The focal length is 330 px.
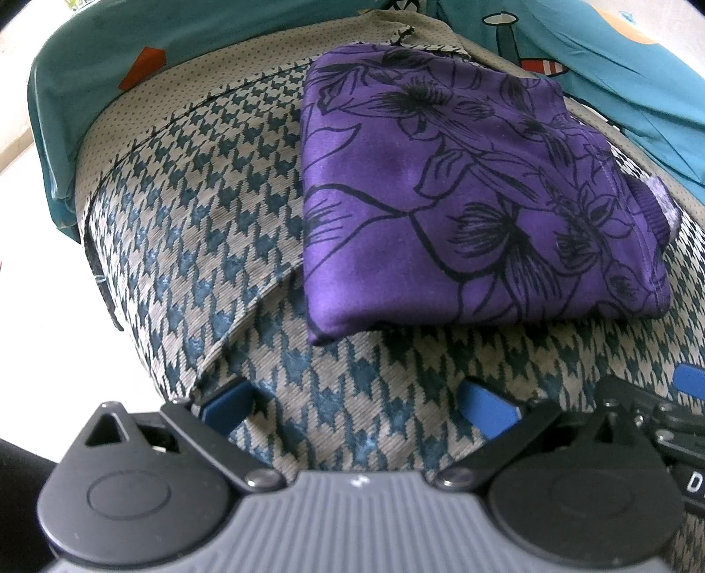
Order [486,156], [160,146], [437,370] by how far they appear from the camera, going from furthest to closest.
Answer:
[160,146] → [486,156] → [437,370]

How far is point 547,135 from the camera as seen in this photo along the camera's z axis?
197mm

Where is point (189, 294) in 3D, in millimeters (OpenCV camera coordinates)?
(-99, -2, 167)

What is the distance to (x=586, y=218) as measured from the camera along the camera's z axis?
0.170 metres

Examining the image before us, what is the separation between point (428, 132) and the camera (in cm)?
16.9

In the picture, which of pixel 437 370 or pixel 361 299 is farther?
pixel 437 370

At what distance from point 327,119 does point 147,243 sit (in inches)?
5.54

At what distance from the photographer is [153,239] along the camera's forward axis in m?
0.182

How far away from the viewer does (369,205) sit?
13.9 cm

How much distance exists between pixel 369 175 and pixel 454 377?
0.339 feet

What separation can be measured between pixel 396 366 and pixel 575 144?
8.40 inches

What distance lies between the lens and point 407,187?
0.146 metres

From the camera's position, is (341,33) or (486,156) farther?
(341,33)

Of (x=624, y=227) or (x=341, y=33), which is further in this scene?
(x=341, y=33)

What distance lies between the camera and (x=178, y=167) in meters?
0.204

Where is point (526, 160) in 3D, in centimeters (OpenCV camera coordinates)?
(10.6, -8.9, 18.1)

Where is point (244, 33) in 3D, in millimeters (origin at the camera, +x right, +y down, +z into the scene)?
(-141, -312, 272)

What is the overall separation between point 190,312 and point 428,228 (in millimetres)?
132

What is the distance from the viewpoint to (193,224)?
184 millimetres

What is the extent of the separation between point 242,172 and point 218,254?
0.068 m

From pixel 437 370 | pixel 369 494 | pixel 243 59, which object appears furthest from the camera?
pixel 243 59

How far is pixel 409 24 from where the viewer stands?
1.193ft

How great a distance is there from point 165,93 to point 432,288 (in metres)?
0.332
